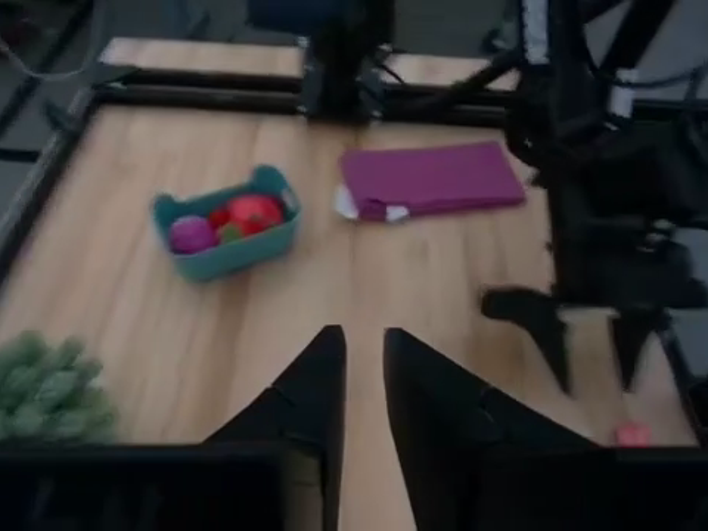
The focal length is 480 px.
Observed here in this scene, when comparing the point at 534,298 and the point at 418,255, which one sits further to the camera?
the point at 418,255

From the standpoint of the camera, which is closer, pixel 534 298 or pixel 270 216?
pixel 534 298

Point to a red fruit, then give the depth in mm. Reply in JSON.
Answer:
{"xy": [254, 214], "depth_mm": 526}

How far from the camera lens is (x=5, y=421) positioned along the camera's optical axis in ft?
0.961

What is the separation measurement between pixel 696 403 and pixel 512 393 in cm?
16.8

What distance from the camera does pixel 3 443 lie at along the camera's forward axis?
0.291 meters

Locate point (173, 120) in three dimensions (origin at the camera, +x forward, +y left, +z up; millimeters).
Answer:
(682, 265, 213)

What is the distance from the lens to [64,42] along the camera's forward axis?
2.247 meters

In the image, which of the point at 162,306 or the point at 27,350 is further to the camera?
the point at 162,306

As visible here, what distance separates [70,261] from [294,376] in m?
0.542

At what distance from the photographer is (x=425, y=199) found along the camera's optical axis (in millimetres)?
609

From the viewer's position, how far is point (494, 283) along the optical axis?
55.8 centimetres

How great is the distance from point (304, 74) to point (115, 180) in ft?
1.080

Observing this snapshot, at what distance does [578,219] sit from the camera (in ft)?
1.340

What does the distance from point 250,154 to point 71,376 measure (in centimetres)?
40.7

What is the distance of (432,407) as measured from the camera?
0.236 feet

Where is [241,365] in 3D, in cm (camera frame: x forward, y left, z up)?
(46.8, 11.3, -9.9)

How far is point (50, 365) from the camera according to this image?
33.0 cm
